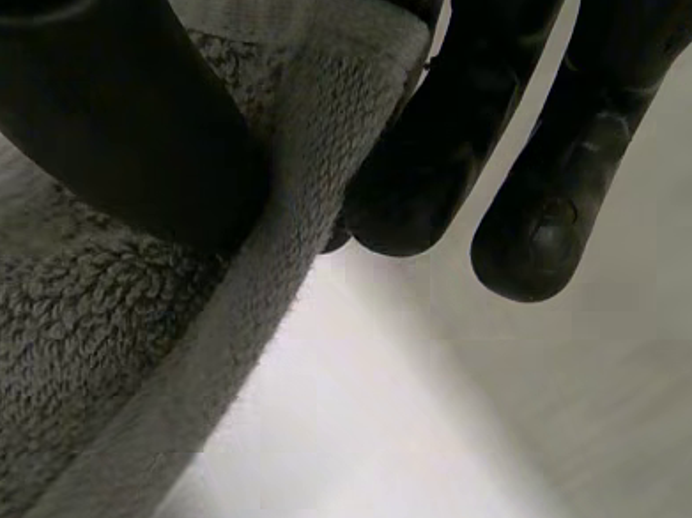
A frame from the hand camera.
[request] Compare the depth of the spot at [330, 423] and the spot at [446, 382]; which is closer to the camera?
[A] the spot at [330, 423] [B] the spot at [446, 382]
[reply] A
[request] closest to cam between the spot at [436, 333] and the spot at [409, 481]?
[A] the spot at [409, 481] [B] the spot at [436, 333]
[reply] A
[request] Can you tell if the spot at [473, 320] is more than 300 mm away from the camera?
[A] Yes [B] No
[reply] A
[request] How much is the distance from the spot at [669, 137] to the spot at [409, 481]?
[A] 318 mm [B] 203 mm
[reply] A
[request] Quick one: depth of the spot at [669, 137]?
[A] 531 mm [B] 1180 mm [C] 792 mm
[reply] A
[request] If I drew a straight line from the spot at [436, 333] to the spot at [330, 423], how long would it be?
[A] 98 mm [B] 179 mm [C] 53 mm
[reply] B
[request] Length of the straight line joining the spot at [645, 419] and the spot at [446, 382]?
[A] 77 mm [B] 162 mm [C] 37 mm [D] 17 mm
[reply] B
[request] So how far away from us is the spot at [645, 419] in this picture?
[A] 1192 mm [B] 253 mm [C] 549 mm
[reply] C
